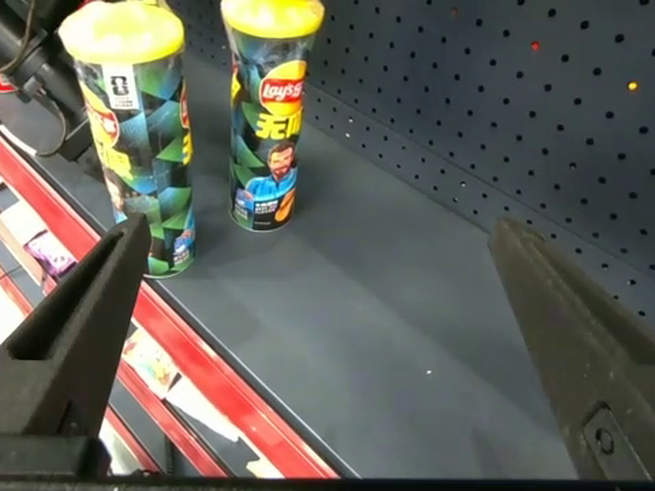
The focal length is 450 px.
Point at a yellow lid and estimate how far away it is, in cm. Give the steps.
Position in the image: (128, 33)
Opposite edges: (59, 32), (183, 32)
Apparent span = 183 − 59 = 124 px
Physical span ≈ 6.7 cm
Depth = focal length × physical span ÷ apparent span = 450 × 6.7 ÷ 124 = 24.3 cm
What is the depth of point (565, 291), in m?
0.095
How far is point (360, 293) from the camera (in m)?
0.408
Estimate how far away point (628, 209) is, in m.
0.375
